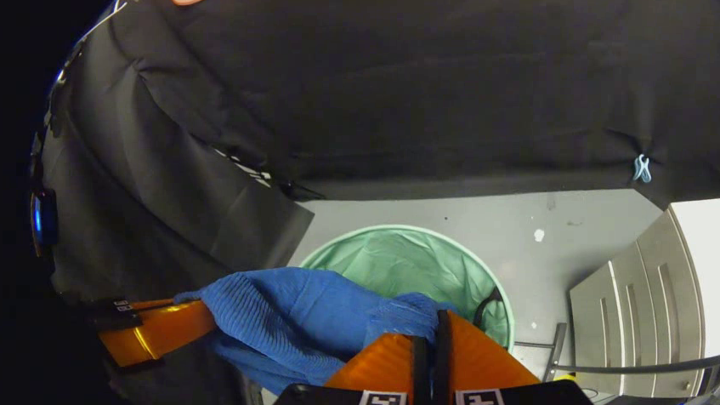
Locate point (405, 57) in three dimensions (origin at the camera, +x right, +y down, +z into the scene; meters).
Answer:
(0.094, -0.424, 0.609)

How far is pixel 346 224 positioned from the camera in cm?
121.6

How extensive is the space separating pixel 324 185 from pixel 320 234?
9.73 inches

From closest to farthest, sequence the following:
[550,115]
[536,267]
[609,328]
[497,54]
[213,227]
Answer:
[609,328]
[497,54]
[550,115]
[536,267]
[213,227]

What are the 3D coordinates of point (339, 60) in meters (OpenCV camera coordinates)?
(-0.075, -0.414, 0.628)

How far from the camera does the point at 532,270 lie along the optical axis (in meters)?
0.857

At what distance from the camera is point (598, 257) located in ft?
2.531

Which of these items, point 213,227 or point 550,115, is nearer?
point 550,115

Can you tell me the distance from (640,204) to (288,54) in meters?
1.626

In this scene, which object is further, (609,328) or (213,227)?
(213,227)

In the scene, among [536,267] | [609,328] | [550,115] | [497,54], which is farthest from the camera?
[536,267]

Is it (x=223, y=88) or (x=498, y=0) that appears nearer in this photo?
(x=498, y=0)

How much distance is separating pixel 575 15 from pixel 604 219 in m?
0.994

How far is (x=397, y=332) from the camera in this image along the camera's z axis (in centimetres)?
12.1

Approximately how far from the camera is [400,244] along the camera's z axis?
56.6 cm

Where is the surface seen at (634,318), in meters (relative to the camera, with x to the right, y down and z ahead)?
(0.524, 0.278, 0.284)

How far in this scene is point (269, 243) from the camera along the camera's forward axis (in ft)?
3.872

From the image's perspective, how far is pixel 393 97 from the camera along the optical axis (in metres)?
0.727

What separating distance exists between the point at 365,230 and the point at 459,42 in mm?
564

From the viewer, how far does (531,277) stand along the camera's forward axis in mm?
839

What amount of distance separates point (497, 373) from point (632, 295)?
566mm

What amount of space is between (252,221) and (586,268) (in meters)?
1.381

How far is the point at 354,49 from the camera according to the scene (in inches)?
23.48
